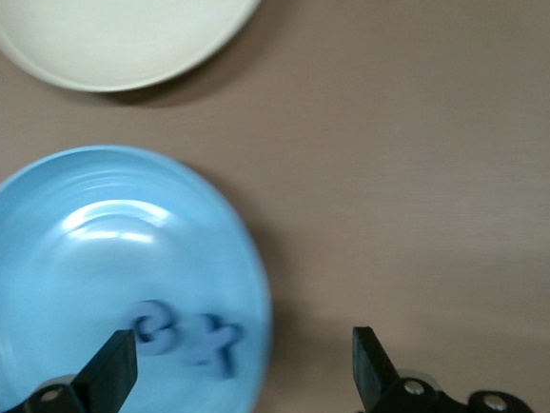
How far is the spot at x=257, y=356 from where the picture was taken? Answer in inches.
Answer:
8 inches.
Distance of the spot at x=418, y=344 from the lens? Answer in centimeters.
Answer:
21 centimeters.
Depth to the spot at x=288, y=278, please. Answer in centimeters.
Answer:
22 centimeters.
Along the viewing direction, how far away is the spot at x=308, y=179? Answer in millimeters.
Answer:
221 millimeters.
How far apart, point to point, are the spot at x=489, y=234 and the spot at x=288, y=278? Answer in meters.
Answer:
0.12 meters.
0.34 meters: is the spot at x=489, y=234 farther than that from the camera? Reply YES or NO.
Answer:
NO.
